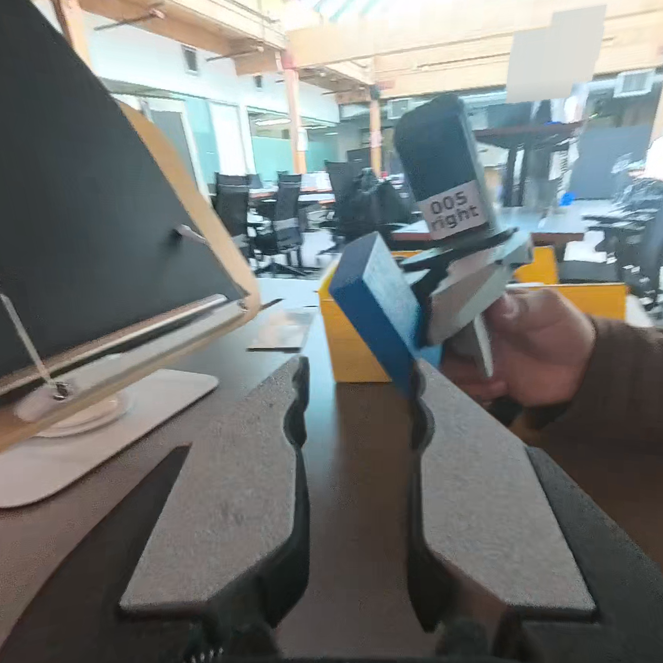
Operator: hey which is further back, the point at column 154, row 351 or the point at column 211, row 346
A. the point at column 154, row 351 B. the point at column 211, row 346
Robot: B
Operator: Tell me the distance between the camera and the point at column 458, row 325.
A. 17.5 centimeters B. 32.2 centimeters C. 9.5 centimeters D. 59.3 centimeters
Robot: A
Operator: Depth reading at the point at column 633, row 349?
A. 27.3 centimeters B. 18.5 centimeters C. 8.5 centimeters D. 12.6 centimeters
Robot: A
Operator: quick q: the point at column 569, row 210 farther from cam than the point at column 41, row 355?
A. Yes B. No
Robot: A
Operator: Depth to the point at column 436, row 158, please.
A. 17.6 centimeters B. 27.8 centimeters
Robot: B
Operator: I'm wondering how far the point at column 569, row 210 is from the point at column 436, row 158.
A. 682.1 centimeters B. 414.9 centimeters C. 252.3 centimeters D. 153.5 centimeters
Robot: C
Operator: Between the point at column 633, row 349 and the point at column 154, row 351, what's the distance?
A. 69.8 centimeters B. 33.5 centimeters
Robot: B
